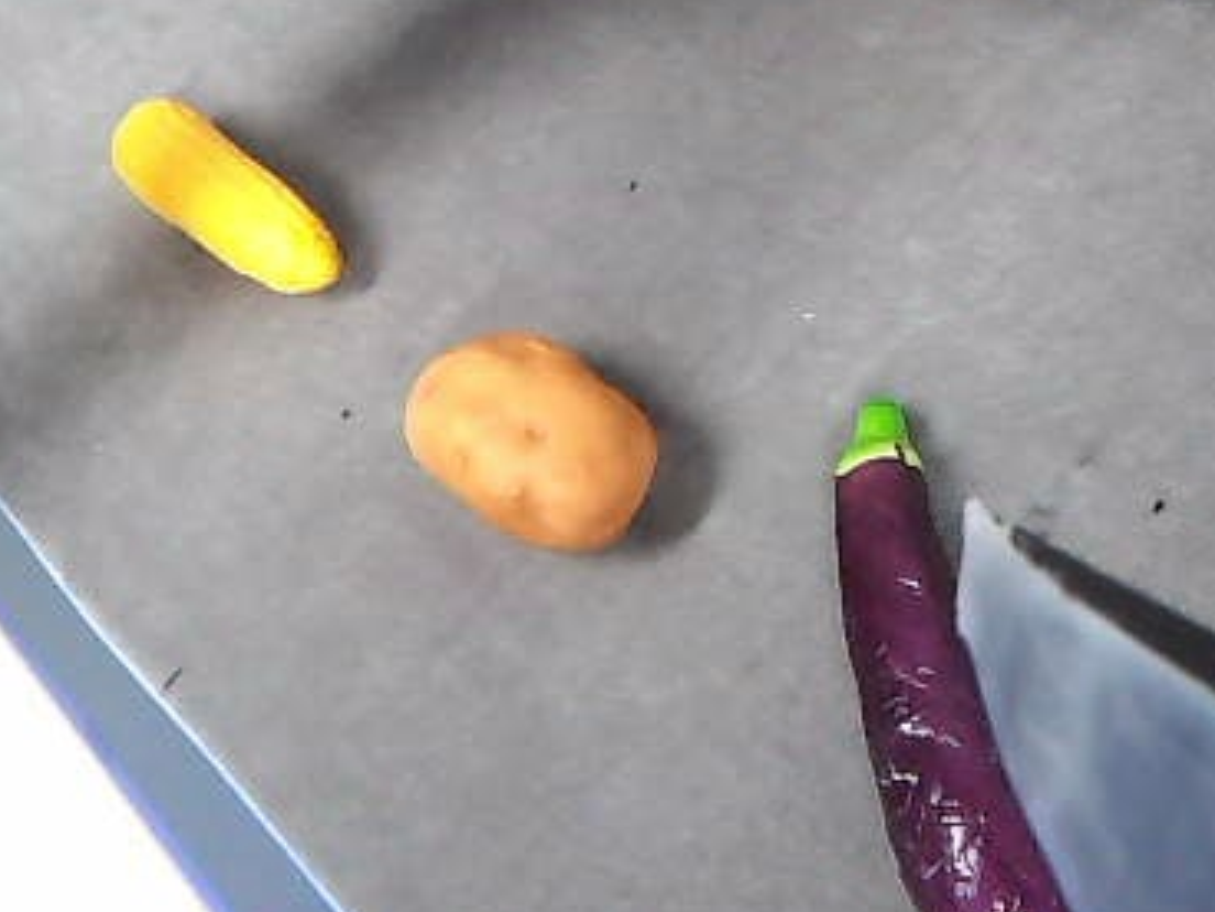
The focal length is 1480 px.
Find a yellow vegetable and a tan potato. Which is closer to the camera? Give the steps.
Yellow vegetable: at (170, 153), depth ≈ 61.4 cm
Tan potato: at (516, 421), depth ≈ 47.1 cm
Depths: 47.1 < 61.4
Closer to the camera: tan potato
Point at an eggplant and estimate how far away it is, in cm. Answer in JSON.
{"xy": [978, 880], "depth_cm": 5.7}
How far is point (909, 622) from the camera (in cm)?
42.1
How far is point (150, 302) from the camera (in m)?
0.623
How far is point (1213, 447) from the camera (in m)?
0.447
